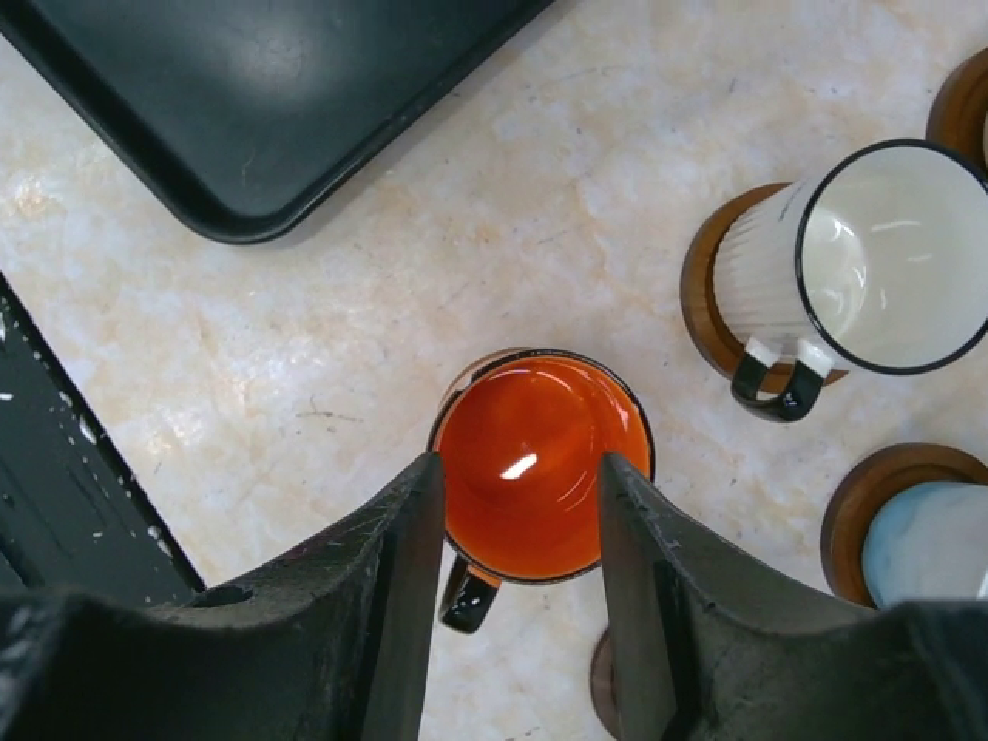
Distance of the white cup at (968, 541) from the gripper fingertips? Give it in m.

0.240

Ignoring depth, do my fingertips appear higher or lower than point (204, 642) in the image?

higher

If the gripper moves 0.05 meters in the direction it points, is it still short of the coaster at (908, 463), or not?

yep

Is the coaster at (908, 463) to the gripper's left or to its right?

right

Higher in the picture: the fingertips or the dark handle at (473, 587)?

the fingertips

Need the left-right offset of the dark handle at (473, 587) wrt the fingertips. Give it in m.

left 0.022

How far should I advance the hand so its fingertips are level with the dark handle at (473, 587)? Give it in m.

0.026

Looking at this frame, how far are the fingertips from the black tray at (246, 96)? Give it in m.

0.269

